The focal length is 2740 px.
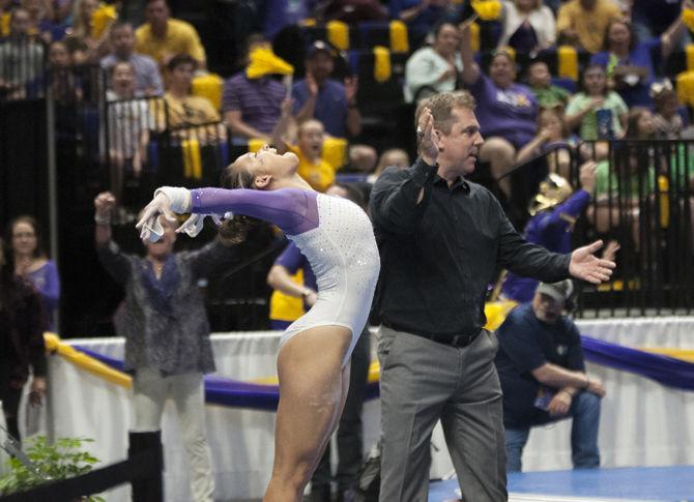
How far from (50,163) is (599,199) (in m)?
4.88

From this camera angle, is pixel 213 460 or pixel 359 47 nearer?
pixel 213 460

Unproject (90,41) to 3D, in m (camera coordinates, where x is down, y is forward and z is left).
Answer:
(-1.91, 24.97, 2.34)

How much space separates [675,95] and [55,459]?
40.4 ft

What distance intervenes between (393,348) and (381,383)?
22 centimetres

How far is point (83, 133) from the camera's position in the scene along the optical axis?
22.5 m

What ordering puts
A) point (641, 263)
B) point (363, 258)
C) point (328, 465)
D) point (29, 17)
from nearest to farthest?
point (363, 258)
point (328, 465)
point (641, 263)
point (29, 17)

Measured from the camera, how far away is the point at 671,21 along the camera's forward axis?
30.1 meters

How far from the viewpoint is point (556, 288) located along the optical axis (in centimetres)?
1574

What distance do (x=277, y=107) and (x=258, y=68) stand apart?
17.9 inches

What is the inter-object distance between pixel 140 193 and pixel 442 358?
11.8 m

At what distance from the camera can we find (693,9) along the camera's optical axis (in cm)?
2787

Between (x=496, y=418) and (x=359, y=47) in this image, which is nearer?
(x=496, y=418)

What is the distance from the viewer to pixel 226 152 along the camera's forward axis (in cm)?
2191

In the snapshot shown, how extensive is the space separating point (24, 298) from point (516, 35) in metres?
12.4

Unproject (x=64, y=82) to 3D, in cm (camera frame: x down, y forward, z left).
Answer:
(-140, 2270, 234)

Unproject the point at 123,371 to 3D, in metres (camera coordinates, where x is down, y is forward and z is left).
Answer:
(0.74, 16.81, 1.37)

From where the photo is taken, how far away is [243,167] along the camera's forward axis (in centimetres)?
1008

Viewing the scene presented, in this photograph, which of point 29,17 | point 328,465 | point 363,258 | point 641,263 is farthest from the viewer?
point 29,17

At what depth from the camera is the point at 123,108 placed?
72.2 feet

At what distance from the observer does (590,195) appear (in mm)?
18766

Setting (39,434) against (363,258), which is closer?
(363,258)

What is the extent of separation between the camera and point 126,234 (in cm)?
2192
